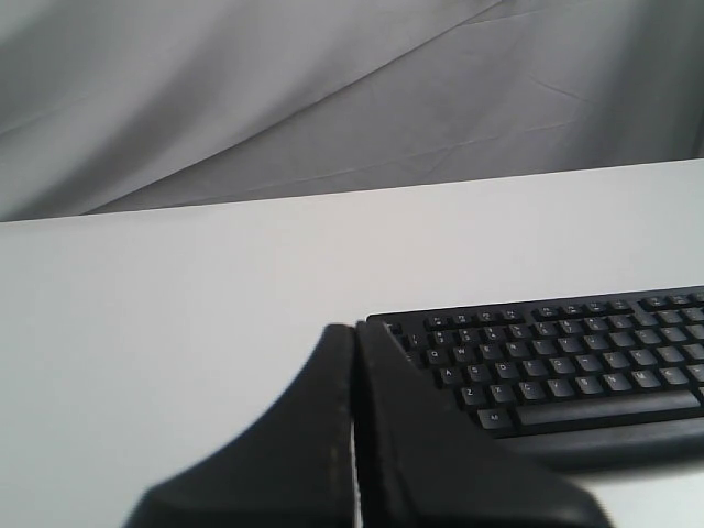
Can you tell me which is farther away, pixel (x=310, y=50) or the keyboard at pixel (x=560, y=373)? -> My answer is pixel (x=310, y=50).
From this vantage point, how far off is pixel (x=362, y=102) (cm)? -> Pixel (x=362, y=102) sits about 96.7 centimetres away.
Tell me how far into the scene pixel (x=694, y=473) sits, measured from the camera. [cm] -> Pixel (x=694, y=473) sits about 31.0 centimetres away.
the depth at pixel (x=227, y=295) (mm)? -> 485 millimetres or so.
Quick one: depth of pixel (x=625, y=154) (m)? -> Pixel (x=625, y=154) sits about 1.081 metres away.
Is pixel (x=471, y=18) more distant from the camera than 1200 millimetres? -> No
